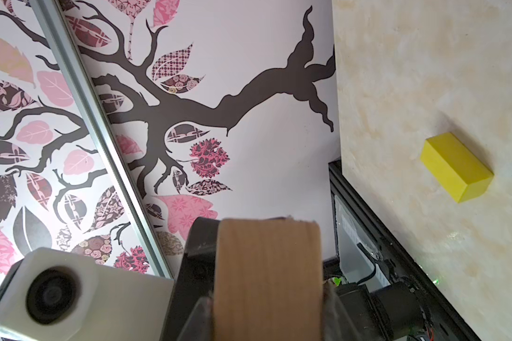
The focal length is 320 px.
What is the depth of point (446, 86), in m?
0.323
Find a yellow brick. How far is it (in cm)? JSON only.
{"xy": [459, 171], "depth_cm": 29.8}
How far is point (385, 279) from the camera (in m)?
0.561
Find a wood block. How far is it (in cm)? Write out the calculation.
Pixel: (269, 271)
Endpoints: (213, 310), (321, 313)
Apparent size = sqrt((321 - 213)^2 + (313 - 310)^2) = 108 px
True size: about 2.9 cm
Distance from the camera = focal length * true size / apparent size = 320 * 2.9 / 108 = 8.6 cm
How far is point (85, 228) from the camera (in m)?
0.659
